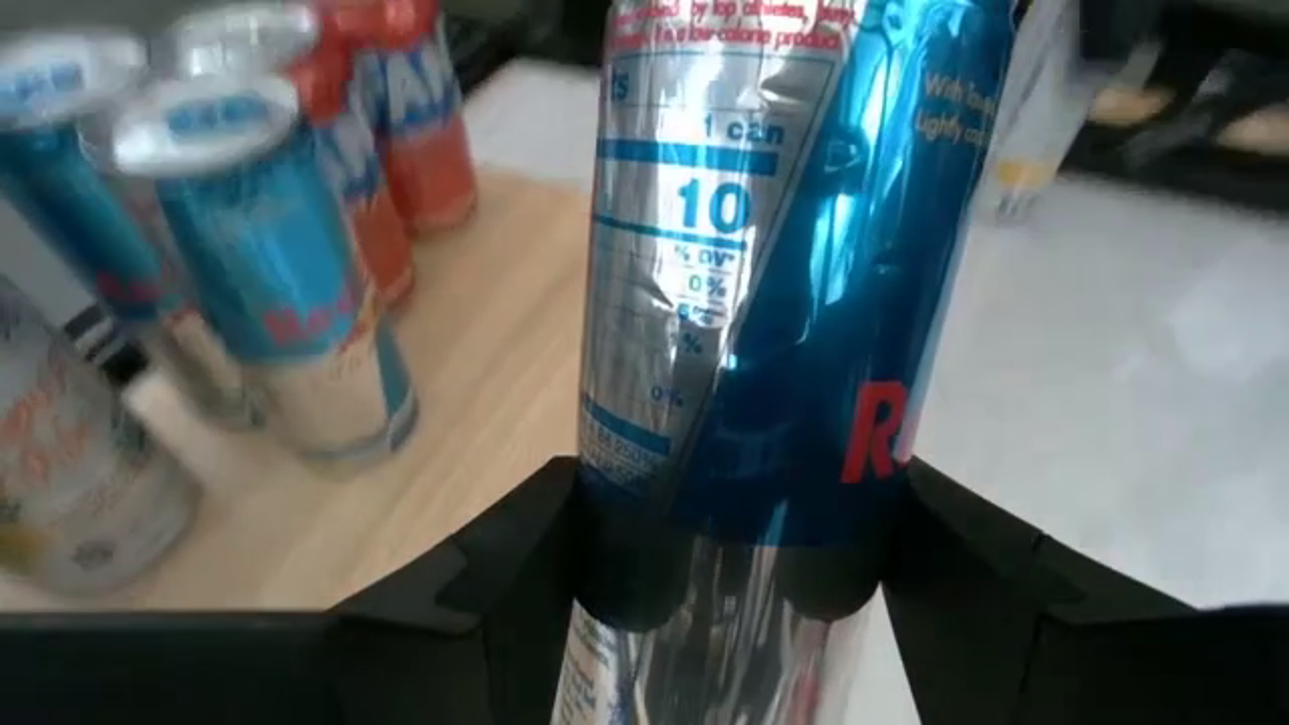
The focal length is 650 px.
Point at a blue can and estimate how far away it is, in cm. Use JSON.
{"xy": [212, 137], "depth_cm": 15.8}
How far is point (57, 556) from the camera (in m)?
0.18
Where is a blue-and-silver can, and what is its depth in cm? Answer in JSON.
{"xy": [798, 113], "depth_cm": 6.6}
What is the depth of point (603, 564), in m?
0.09
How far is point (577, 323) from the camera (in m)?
0.30
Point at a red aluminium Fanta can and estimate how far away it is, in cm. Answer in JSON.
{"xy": [391, 29], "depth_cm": 25.8}
